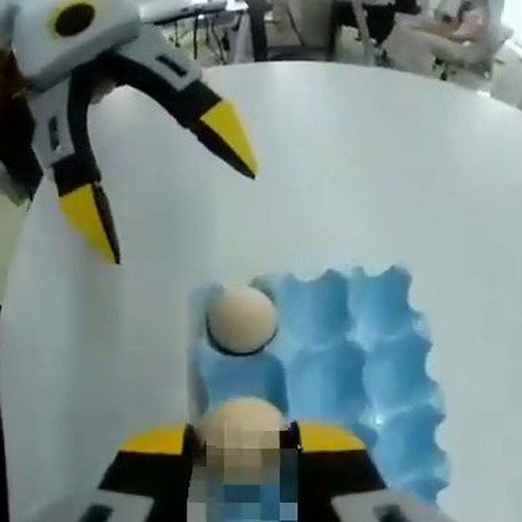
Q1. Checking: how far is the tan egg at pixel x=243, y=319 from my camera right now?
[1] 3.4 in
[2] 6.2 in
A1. 2

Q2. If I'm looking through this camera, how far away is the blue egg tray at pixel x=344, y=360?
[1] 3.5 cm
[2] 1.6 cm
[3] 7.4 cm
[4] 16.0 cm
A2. 4

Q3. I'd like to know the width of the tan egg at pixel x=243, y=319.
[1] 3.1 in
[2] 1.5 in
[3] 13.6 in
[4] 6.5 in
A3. 2

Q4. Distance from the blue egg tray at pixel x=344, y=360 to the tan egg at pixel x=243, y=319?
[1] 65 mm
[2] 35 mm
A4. 1

